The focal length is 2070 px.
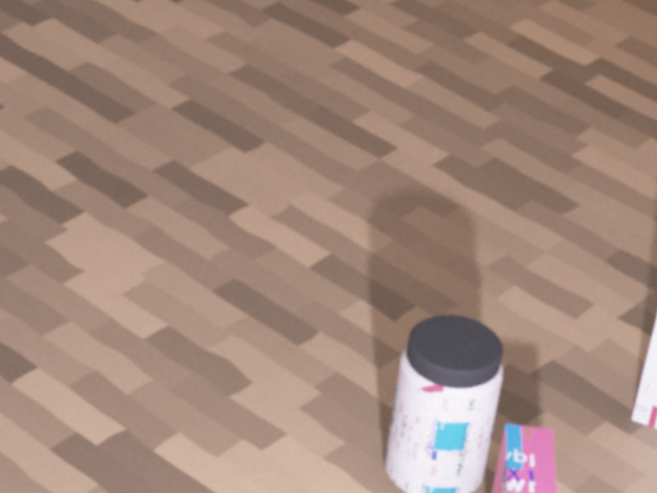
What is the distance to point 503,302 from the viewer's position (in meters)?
1.541

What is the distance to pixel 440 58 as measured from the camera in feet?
5.971

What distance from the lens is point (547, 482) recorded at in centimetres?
125.0

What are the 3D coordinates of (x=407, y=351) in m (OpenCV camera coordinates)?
(0.050, 0.067, 1.317)

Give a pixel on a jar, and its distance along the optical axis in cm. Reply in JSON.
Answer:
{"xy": [444, 408], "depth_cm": 130.4}

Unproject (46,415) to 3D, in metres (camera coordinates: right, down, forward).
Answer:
(-0.189, 0.113, 1.387)

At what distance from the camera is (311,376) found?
144.8 centimetres

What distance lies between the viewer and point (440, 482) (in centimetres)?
134.0

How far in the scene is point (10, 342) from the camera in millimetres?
1446

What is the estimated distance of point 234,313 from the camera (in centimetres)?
149.8

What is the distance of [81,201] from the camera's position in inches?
62.65
